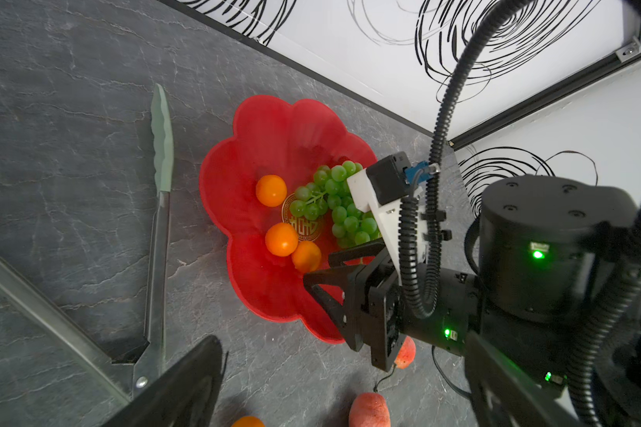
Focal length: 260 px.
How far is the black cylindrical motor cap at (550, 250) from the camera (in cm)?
13.5
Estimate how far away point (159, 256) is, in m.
0.196
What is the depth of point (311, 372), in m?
0.269
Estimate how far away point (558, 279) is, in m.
0.128
